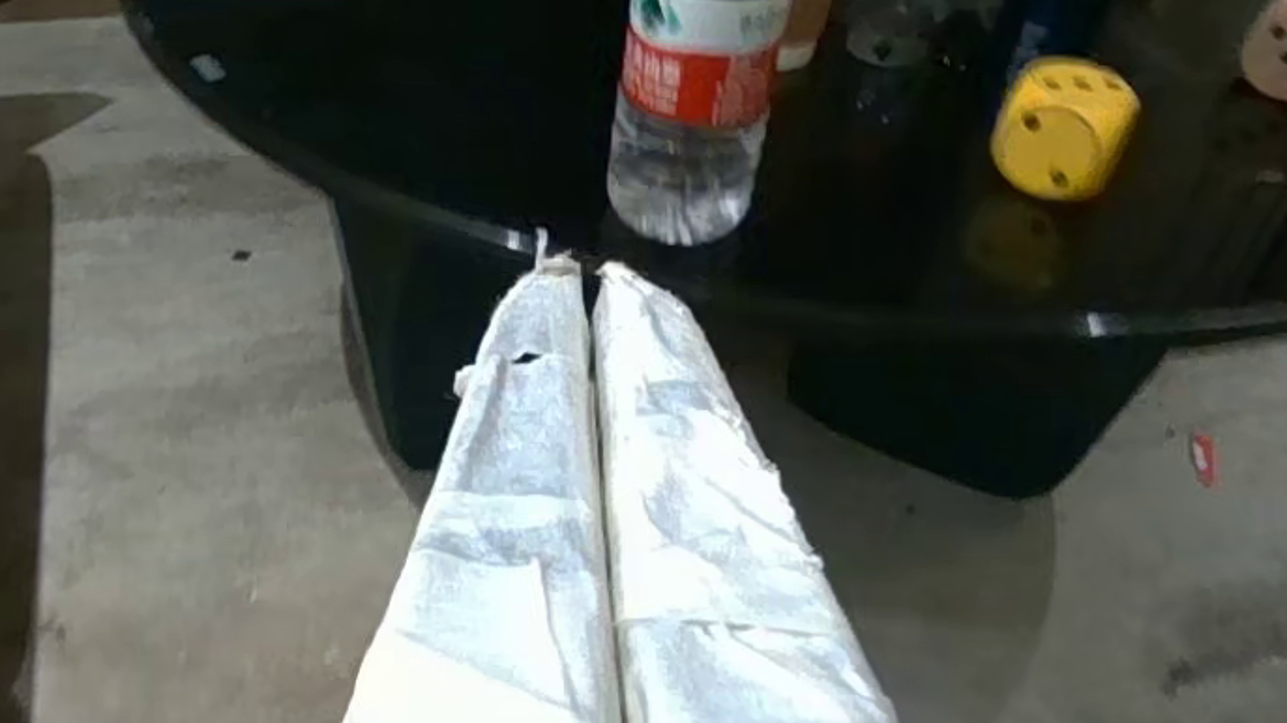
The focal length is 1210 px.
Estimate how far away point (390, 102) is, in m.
0.640
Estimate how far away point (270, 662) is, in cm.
88.6
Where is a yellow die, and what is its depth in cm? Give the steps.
Position in the image: (1063, 128)
Edges: (1030, 193), (1095, 64)
Size in the image = sqrt((1095 - 1030)^2 + (193 - 64)^2) = 144 px
Real size: about 6.8 cm
Distance = focal length * real size / size in the image = 1210 * 6.8 / 144 = 57.1 cm
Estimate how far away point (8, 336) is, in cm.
114.9
